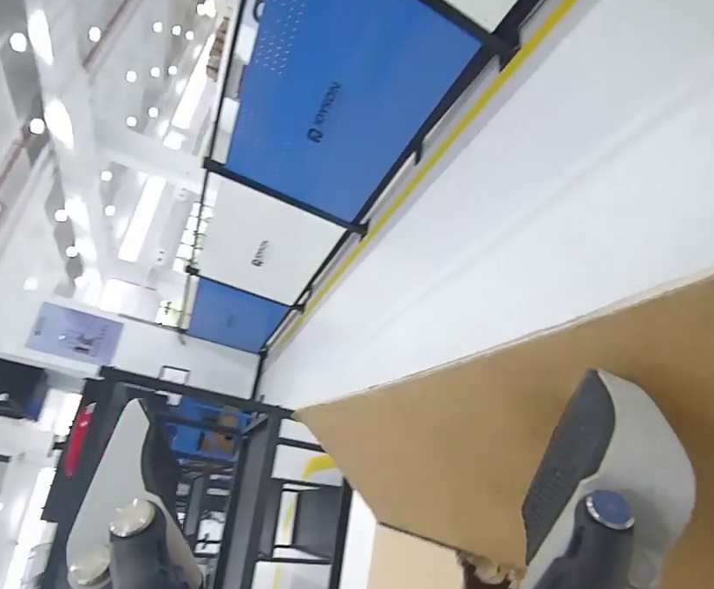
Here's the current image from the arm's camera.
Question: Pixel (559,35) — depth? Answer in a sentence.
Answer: By my estimate, pixel (559,35) is 1.756 meters from the camera.

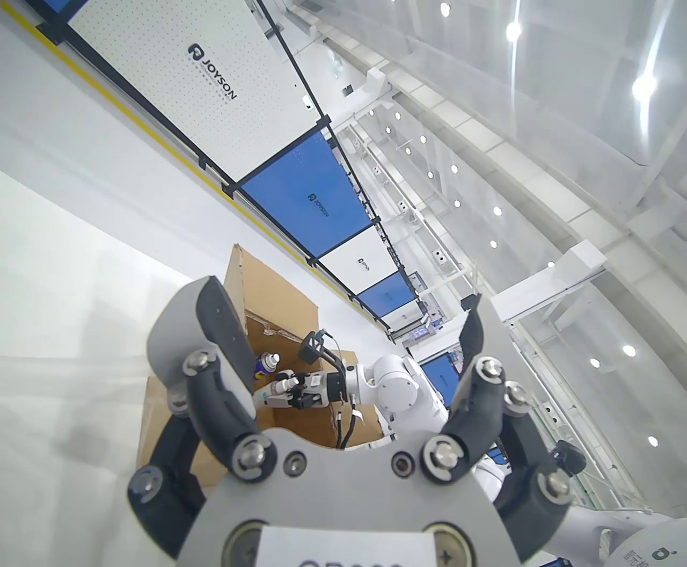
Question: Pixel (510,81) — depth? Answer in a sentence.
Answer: By my estimate, pixel (510,81) is 4.514 meters from the camera.

